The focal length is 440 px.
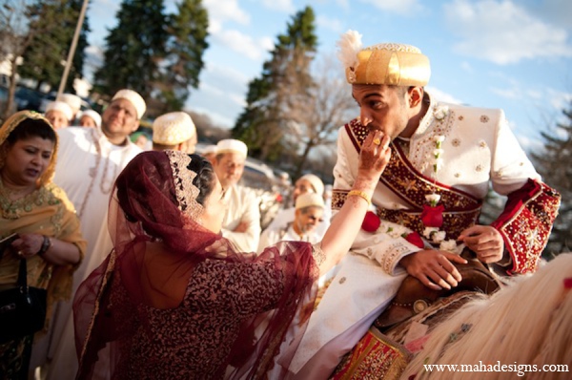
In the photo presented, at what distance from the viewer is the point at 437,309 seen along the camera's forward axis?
79.4 inches

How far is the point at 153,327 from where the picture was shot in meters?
1.91

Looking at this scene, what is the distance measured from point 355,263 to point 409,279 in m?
0.34

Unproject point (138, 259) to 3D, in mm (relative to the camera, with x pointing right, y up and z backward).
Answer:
(-636, -298, -1897)

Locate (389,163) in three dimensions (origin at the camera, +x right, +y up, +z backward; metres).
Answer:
(0.57, 0.15, -2.44)

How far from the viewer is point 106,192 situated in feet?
14.6

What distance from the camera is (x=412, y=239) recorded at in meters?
2.34

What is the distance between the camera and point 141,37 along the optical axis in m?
36.2

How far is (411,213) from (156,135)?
2.72 meters

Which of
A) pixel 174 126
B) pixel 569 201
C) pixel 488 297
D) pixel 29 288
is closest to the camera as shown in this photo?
pixel 488 297

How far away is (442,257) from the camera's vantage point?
2055mm

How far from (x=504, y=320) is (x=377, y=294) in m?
0.80

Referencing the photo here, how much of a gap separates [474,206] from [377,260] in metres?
0.63

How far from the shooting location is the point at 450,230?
7.75 ft

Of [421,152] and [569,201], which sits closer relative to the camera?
[421,152]

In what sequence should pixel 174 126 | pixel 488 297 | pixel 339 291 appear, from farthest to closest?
pixel 174 126 → pixel 339 291 → pixel 488 297

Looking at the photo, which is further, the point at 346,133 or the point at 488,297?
the point at 346,133

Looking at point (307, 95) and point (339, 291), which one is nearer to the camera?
point (339, 291)

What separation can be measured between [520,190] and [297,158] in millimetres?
35738

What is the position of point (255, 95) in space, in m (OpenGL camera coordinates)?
(-2.84, 8.71, -40.38)

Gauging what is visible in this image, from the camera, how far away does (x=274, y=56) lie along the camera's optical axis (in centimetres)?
4028

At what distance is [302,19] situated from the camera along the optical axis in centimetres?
4022

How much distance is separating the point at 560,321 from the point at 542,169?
20100 mm
